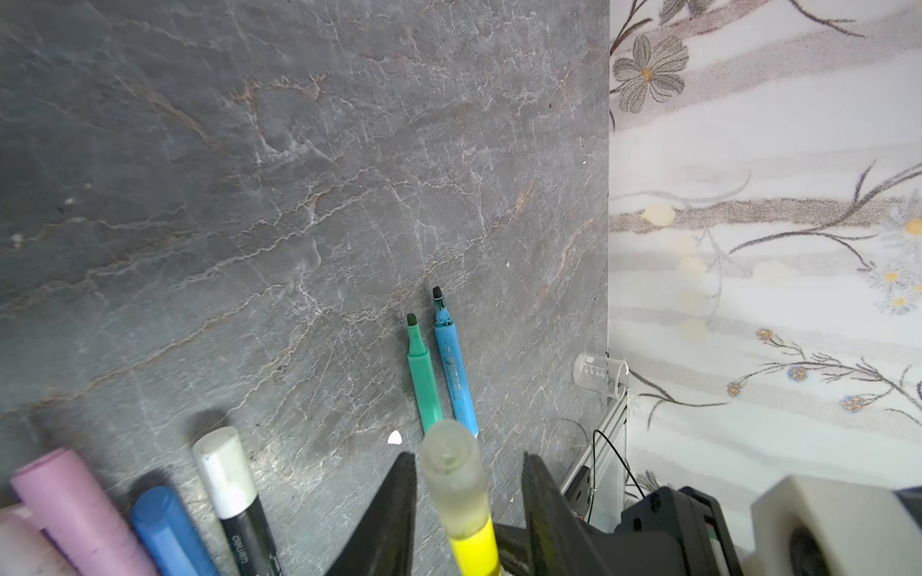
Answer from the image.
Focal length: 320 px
- tool tip to the uncapped green pen at (423, 378), distance please
Options: 20.6cm | 7.0cm | 12.0cm | 35.3cm
- 12.0cm
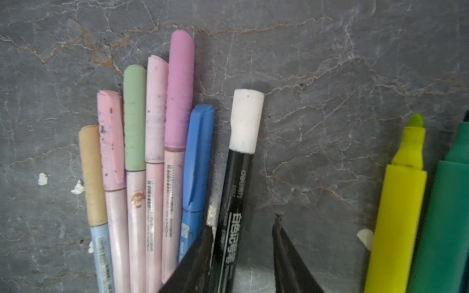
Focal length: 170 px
- tool tip to the black pen at (233, 203), distance please
- 1.9cm.
